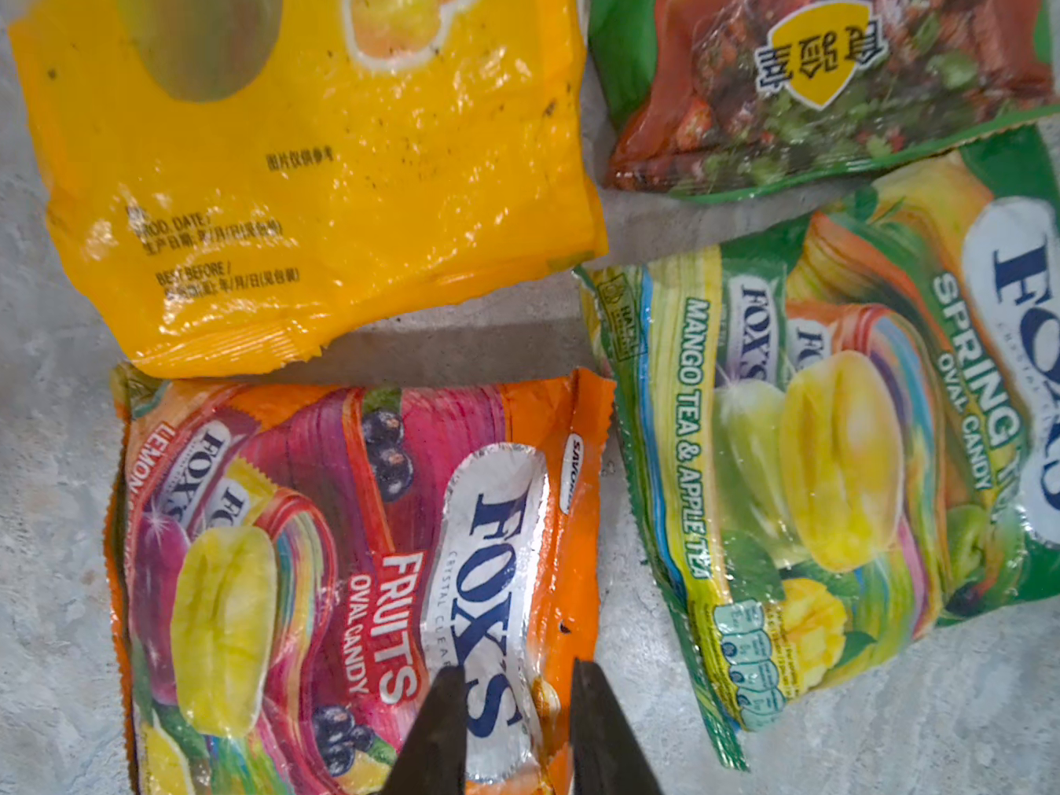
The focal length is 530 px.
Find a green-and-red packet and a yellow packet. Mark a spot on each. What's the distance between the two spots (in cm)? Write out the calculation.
Green-and-red packet: at (828, 33), depth ≈ 14.2 cm
Yellow packet: at (313, 155), depth ≈ 12.6 cm
Gap in the image plane ≈ 13.8 cm
Depth gap = 14.2 − 12.6 = 1.6 cm
Total distance = √(gap in the image plane² + depth gap²) = √(13.8² + 1.6²) = 13.9 cm
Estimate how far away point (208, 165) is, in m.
0.12
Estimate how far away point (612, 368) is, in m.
0.14
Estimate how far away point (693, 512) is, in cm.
13.7
